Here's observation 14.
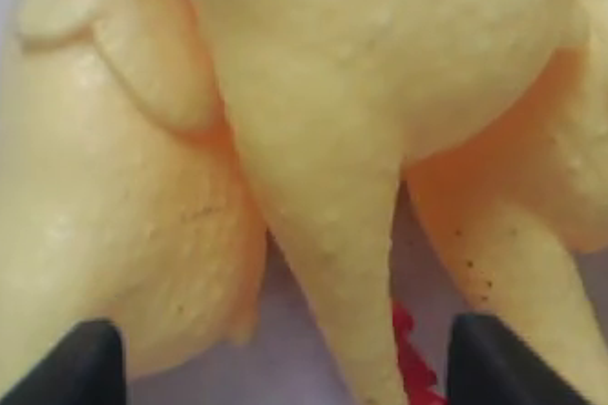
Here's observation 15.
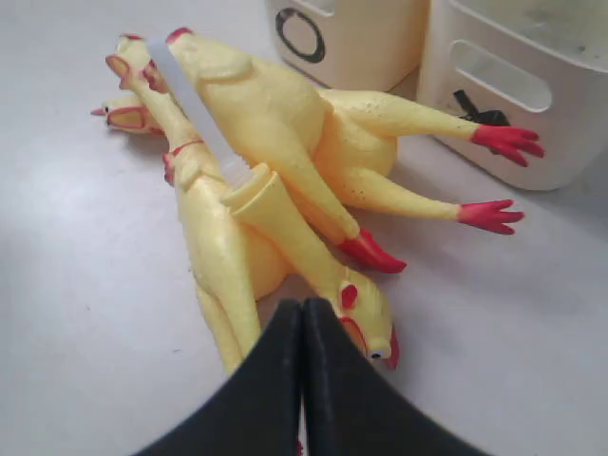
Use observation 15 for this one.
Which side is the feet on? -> right
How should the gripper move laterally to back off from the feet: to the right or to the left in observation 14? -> left
